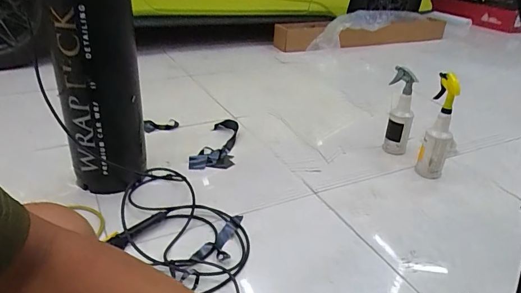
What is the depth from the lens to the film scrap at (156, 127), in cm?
158.8
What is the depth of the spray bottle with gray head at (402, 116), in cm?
144.8
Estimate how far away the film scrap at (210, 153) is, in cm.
147.8
